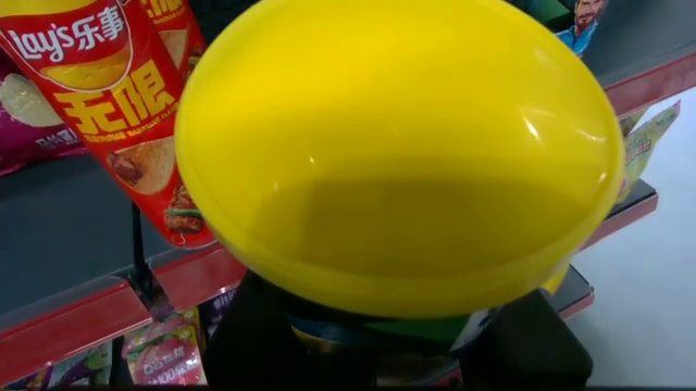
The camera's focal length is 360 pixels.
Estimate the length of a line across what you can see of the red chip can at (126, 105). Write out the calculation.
Physical size ≈ 6.0 cm
Endpoints: (84, 141), (175, 66)
Size in pixels = sqrt((175 - 84)^2 + (141 - 66)^2) = 118 px
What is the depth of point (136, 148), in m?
0.18
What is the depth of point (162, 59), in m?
0.18
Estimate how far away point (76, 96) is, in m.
0.16
